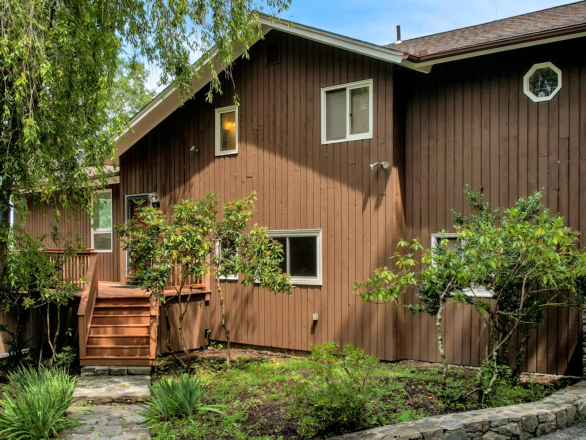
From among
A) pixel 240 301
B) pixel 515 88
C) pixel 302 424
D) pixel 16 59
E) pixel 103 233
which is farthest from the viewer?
pixel 103 233

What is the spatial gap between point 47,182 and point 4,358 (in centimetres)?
435

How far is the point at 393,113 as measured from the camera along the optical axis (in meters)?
9.62

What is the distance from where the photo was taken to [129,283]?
1196 cm

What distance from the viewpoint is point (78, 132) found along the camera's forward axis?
769 cm

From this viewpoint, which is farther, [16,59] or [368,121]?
[368,121]

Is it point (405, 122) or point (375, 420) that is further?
point (405, 122)

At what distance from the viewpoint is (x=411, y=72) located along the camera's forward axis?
33.2 feet

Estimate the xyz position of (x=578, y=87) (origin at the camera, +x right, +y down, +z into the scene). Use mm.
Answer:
(4096, -1909, 8620)

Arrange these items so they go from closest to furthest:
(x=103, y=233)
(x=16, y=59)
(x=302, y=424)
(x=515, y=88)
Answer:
(x=302, y=424) → (x=16, y=59) → (x=515, y=88) → (x=103, y=233)

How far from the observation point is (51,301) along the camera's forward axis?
9.34 metres

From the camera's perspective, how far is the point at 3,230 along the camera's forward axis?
709 centimetres

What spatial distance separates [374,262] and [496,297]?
276cm

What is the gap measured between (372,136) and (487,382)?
451cm

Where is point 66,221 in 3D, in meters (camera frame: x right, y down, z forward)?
(-5.81, 0.03, 14.06)

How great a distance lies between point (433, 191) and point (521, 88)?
201cm

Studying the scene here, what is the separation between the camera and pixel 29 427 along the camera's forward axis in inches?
225

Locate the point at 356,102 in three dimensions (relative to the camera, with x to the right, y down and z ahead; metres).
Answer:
(1.07, -2.04, 10.07)

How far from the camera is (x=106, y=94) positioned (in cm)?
771

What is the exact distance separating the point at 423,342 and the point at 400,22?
20.8 feet

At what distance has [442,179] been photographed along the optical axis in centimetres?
960

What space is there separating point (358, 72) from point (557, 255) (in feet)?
16.4

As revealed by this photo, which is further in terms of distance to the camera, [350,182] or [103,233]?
[103,233]
